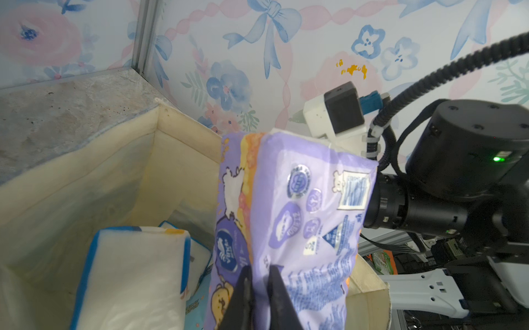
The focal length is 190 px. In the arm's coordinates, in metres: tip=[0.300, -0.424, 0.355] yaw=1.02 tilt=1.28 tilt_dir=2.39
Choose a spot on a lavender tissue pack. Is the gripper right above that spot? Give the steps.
Lavender tissue pack: pixel (294, 188)
Spot straight below the gripper: (260, 272)
Gap right in the picture ≈ -0.007 m, ignoring height (the point only appears right of the landing spot because of the viewpoint)
Gap up in the picture ≈ 0.024 m
Picture right, in the arm's axes = (cos(yaw), sin(yaw)) = (cos(1.02), sin(1.02)) = (0.523, 0.852)
Picture up, in the arm's axes = (-sin(yaw), cos(yaw)) = (-0.852, 0.523)
Move = gap right · picture right + gap up · picture up = -0.007 · (0.523, 0.852) + 0.024 · (-0.852, 0.523) = (-0.024, 0.007) m
Goal = tip + move = (0.300, -0.424) + (-0.024, 0.007) = (0.276, -0.417) m
Distance to move = √((-0.024)² + 0.007²) = 0.025 m
Lined up (within 0.02 m)? 0.025 ≥ 0.02, so no
